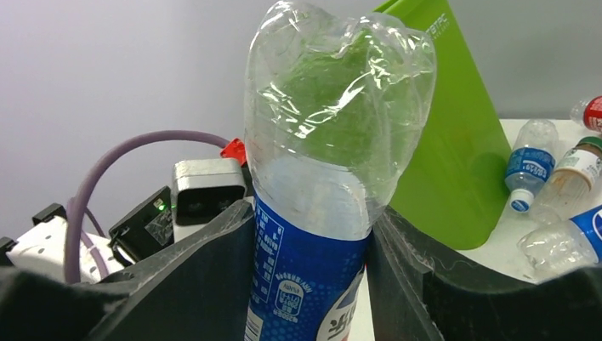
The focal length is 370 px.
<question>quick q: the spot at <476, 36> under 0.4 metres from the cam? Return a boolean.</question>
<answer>false</answer>
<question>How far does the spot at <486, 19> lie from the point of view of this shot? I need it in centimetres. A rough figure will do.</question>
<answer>71 centimetres</answer>
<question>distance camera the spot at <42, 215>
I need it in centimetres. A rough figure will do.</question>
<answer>47 centimetres</answer>
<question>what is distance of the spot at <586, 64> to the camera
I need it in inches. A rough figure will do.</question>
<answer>24 inches</answer>
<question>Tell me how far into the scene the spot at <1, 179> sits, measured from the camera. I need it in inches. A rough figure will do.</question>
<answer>26 inches</answer>
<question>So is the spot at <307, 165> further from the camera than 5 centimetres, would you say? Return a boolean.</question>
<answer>true</answer>
